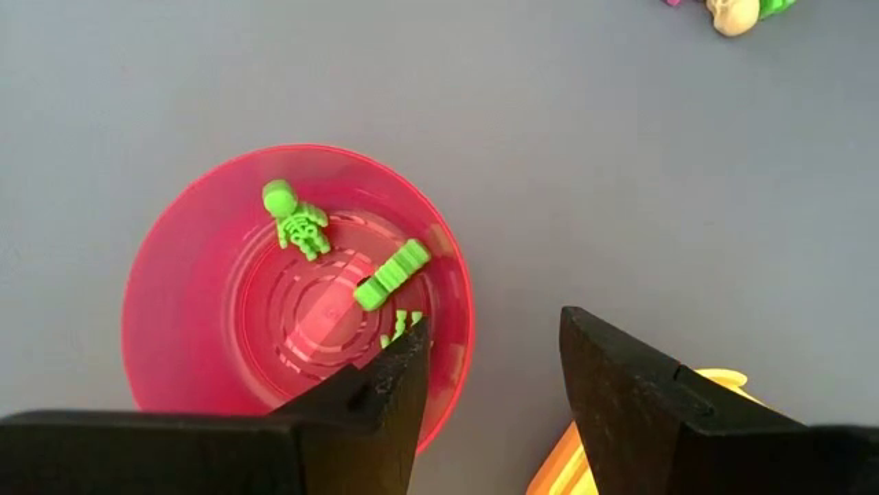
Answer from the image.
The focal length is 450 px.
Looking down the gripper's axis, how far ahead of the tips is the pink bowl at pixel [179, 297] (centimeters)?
Approx. 5.1 centimetres.
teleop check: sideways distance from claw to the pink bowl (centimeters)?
Left: 10.8 centimetres.
